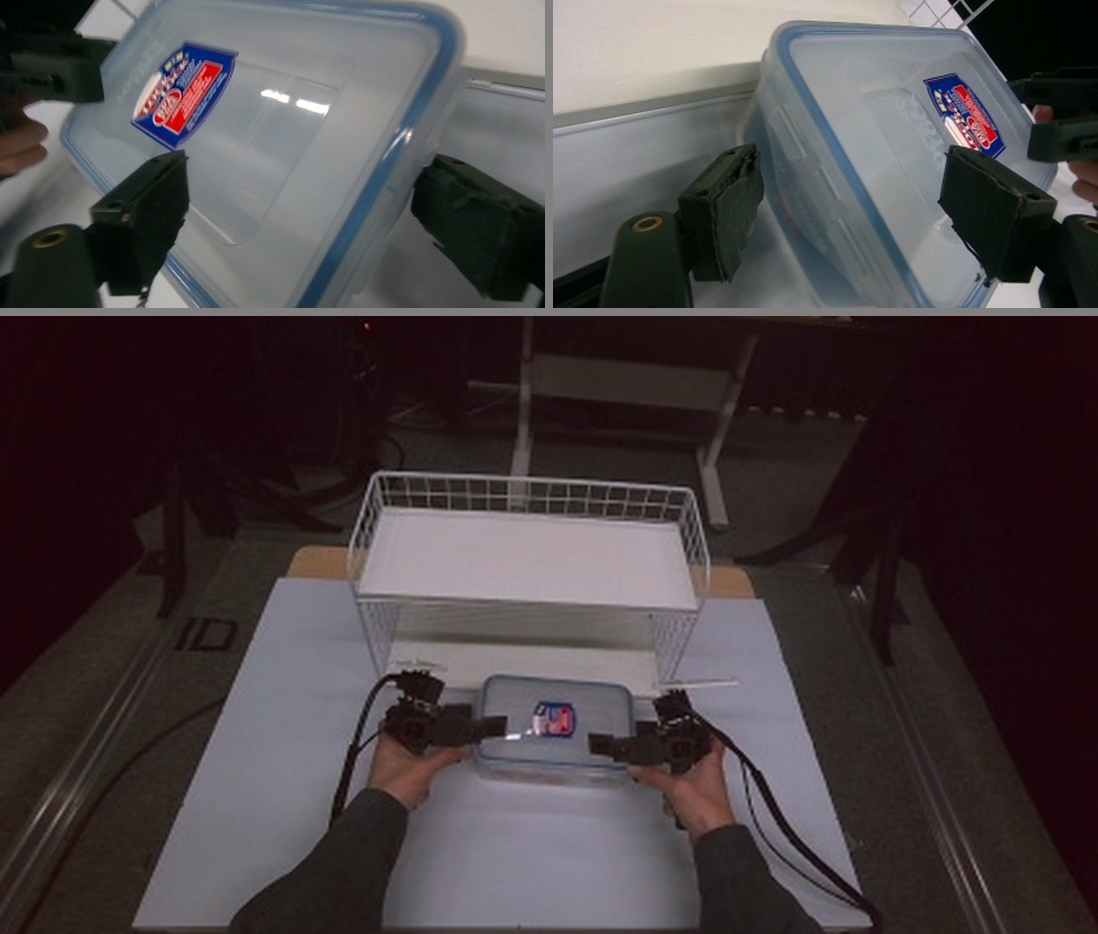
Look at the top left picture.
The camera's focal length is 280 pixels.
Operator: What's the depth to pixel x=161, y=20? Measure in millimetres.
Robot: Depth: 176 millimetres.
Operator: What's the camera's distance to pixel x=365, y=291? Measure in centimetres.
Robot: Somewhere near 12.7 centimetres.
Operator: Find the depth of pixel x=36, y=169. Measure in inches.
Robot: Approximately 12.7 inches.
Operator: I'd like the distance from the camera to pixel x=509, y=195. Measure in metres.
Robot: Maybe 0.064 metres.
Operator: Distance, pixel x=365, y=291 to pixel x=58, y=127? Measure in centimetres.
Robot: 38.1 centimetres
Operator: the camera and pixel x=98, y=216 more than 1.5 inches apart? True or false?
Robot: true
